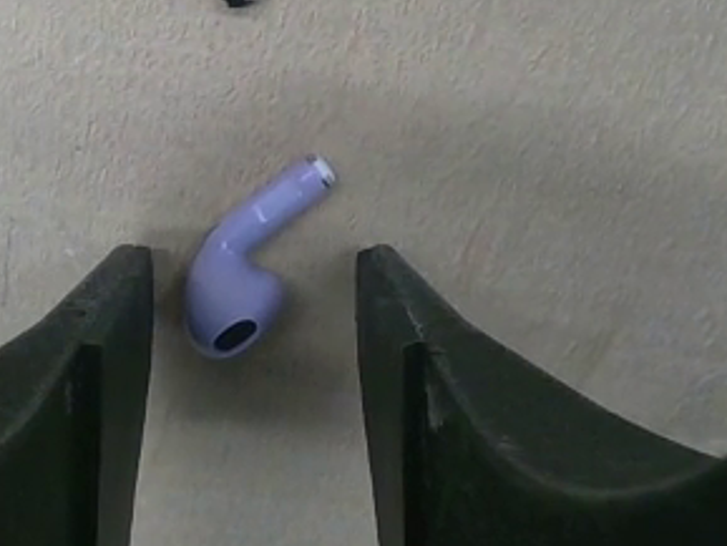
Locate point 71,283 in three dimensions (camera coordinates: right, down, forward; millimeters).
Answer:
(-45, 2, 151)

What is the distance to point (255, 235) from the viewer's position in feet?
0.487

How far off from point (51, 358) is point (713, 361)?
114 millimetres

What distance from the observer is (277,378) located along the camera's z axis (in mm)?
162

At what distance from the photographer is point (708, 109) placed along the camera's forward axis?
15.3 cm

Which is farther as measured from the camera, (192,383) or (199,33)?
(192,383)

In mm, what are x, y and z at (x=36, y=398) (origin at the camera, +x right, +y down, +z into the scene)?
(-29, 11, 87)

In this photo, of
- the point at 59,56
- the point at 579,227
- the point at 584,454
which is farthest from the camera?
the point at 579,227

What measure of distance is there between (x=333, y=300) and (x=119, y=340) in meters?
0.051

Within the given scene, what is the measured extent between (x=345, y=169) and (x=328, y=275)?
0.057 ft

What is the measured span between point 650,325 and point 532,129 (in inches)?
1.55

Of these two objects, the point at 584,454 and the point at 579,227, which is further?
the point at 579,227

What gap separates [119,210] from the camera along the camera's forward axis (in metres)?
0.148

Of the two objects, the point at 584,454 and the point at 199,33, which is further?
the point at 199,33

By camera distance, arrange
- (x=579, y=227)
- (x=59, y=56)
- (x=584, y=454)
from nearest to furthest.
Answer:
(x=584, y=454) < (x=59, y=56) < (x=579, y=227)

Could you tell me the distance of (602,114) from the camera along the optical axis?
0.497ft

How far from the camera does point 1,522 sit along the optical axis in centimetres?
6.6

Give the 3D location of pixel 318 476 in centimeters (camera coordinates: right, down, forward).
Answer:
(-0.8, 3.4, 17.0)

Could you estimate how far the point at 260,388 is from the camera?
0.532ft

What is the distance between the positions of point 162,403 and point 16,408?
0.077 meters

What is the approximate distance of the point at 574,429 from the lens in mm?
84

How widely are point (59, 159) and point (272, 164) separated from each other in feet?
0.105

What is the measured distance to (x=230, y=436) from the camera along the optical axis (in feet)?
0.541
